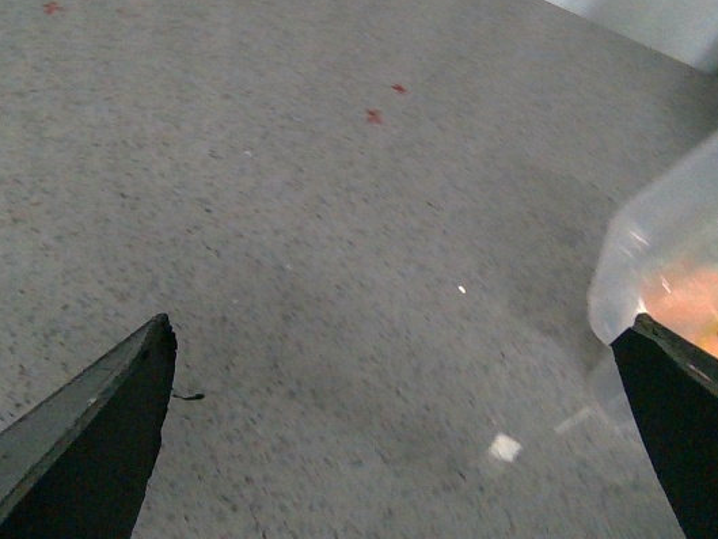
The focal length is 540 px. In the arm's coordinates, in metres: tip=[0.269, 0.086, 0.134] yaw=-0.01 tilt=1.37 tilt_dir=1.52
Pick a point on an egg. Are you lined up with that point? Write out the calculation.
Egg: at (687, 300)
Spot straight below the gripper: below the image
Error right in the image ≈ 0.183 m
Error up in the image ≈ 0.113 m
Image right, in the arm's axes = (cos(yaw), sin(yaw)) = (cos(-0.01), sin(-0.01)) = (1.000, -0.010)
Image up, in the arm's axes = (-sin(yaw), cos(yaw)) = (0.010, 1.000)
Move = error right · image right + error up · image up = 0.183 · (1.000, -0.010) + 0.113 · (0.010, 1.000) = (0.184, 0.111) m
New position = tip + move = (0.269, 0.086) + (0.184, 0.111) = (0.453, 0.197) m
Length of the move = √(0.184² + 0.111²) = 0.215 m
Lined up (within 0.02 m)? 0.215 ≥ 0.02, so no
